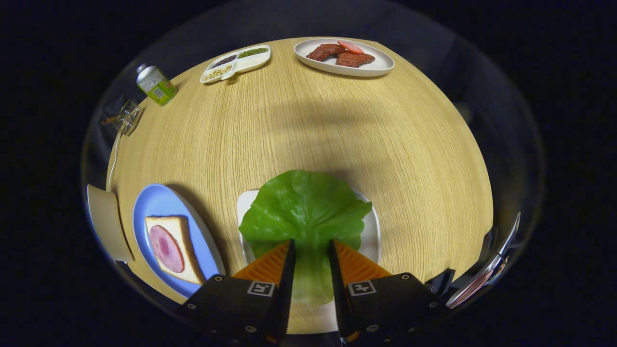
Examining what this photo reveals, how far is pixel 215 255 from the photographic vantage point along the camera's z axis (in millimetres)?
128

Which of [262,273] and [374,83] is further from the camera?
[374,83]

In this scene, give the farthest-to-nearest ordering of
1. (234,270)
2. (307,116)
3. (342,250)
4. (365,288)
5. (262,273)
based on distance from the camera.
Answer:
(307,116) > (234,270) > (342,250) > (262,273) > (365,288)

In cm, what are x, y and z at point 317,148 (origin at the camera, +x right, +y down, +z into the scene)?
(0.6, -4.3, 18.3)

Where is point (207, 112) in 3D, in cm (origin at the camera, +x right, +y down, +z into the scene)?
(-17.9, -13.2, 20.0)

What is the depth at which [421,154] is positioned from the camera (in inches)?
7.21

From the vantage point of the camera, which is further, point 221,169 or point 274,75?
point 274,75

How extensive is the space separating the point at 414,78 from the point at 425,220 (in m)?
0.345

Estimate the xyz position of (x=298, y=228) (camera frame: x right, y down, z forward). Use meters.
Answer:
(-0.014, 0.051, 0.140)

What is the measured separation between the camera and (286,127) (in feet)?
0.625

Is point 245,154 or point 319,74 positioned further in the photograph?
point 319,74

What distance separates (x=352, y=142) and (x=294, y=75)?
17.9cm

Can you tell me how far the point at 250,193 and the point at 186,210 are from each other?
3.12 inches

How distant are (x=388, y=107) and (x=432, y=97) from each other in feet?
0.519

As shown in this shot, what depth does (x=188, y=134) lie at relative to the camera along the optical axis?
0.623 feet

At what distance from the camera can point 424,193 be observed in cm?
16.9

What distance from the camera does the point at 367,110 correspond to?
20.0 centimetres

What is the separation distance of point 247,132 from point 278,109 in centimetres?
5.7

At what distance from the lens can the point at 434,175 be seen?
17.6cm

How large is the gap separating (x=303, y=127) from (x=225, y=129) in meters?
0.113

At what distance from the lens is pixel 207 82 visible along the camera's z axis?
0.686 ft

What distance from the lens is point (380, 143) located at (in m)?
0.186

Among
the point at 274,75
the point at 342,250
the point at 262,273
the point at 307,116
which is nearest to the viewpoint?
the point at 262,273
